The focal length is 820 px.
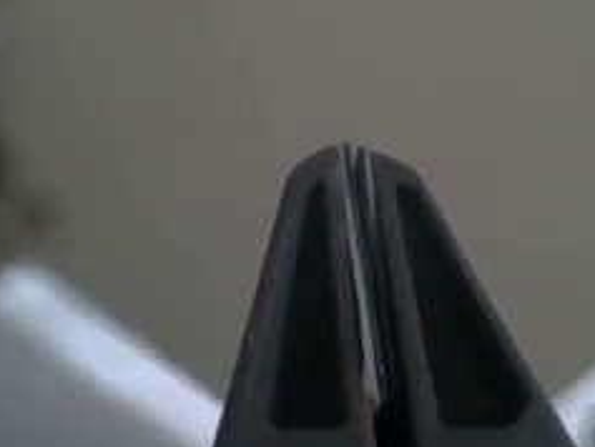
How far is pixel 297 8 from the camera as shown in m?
0.376

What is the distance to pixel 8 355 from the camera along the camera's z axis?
718 mm

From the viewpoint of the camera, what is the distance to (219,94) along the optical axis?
440 mm

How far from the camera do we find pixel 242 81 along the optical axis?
425 millimetres

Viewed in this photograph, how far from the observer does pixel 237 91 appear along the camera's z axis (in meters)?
0.433
